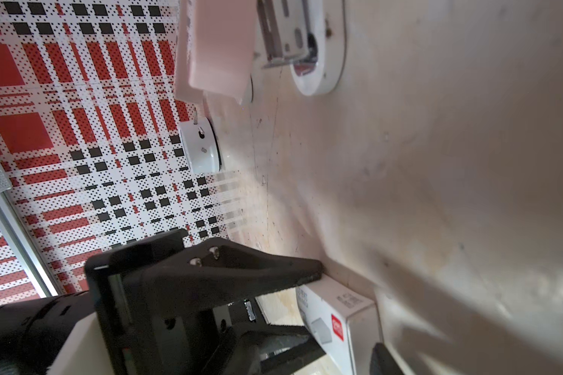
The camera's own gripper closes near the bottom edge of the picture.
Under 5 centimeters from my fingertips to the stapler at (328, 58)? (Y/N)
N

